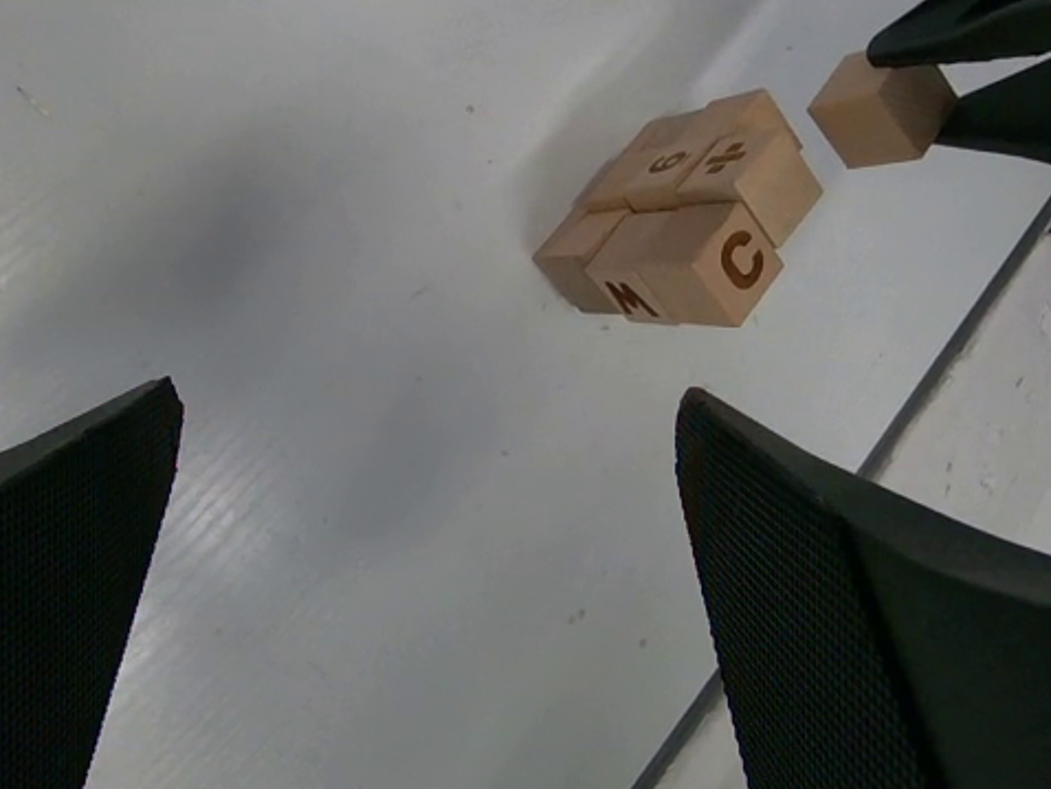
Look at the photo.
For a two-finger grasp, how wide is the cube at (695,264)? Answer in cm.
3.9
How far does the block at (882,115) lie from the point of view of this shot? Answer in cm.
27.6
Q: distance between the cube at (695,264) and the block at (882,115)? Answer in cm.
8.0
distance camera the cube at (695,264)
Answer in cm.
26.9
